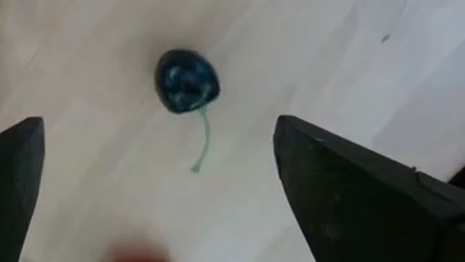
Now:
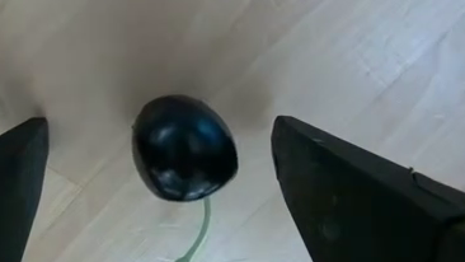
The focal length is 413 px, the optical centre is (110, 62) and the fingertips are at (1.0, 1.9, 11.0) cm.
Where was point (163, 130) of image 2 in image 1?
[172, 69]
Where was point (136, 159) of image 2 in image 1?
[157, 90]
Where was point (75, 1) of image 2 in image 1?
out of view
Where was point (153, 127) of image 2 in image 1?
[165, 69]
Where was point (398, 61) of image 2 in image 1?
[329, 23]
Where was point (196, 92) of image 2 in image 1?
[192, 49]
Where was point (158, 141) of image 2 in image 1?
[170, 76]
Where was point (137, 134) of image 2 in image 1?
[157, 74]
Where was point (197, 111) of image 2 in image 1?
[194, 57]
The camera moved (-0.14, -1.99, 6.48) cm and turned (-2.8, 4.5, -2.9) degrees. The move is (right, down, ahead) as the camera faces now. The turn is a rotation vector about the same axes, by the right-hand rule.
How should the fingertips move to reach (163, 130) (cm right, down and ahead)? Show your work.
Same point in image 1: (172, 69)
Lens distortion: small
Without the rotation = (172, 69) rotated by (2.8, -4.5, 2.9) degrees = (139, 51)
Parallax in y = 51 - 130 = -79 px
Pixels from centre = 51 - 62 = -11 px
Depth = (focal length * move down - pixels from centre * move ahead) / parallax = (413 * (-1.99) - (-11) * 6.48) / (-79) = (-821.87 - (-71.28)) / (-79) = -750.59 / (-79) = 9.5 cm
Right of the camera = (x - centre x) * depth / focal length = (163 - 110) * 9.5 / 413 = 1.2 cm
Down from the camera = (y - centre y) * depth / focal length = (130 - 62) * 9.5 / 413 = 1.6 cm
Offset = (right, down, depth) - fingertips = (1.2, 1.6, 9.5) - (1.0, 1.9, 11.0) = (0.2, -0.3, -1.5) cm
Between the fingers? yes
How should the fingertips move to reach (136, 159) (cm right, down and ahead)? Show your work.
Same point in image 1: (157, 90)
Lens distortion: small
Without the rotation = (157, 90) rotated by (2.8, -4.5, 2.9) degrees = (123, 71)
Parallax in y = 71 - 159 = -88 px
Pixels from centre = 71 - 62 = 9 px
Depth = (focal length * move down - pixels from centre * move ahead) / parallax = (413 * (-1.99) - 9 * 6.48) / (-88) = (-821.87 - 58.32) / (-88) = -880.19 / (-88) = 10.0 cm
Right of the camera = (x - centre x) * depth / focal length = (136 - 110) * 10.0 / 413 = 0.6 cm
Down from the camera = (y - centre y) * depth / focal length = (159 - 62) * 10.0 / 413 = 2.3 cm
Offset = (right, down, depth) - fingertips = (0.6, 2.3, 10.0) - (1.0, 1.9, 11.0) = (-0.4, 0.4, -1.0) cm
Between the fingers? yes
